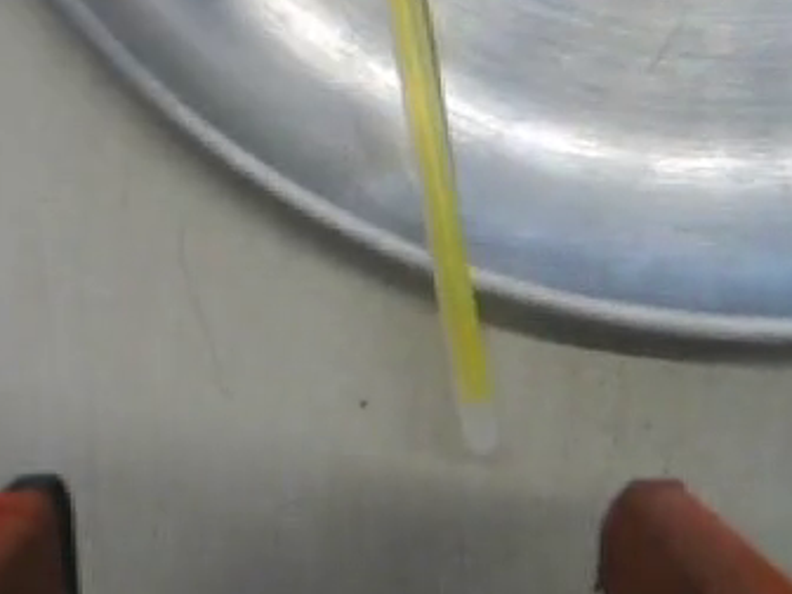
<question>Gust hitting the plate at (715, 90) on its outward-facing side: would it move right or left in the photo?</question>
<answer>left</answer>
<question>Sweeping your eyes across from the right edge, would the plate at (715, 90) be seen after or before the midpoint?</question>
<answer>before</answer>
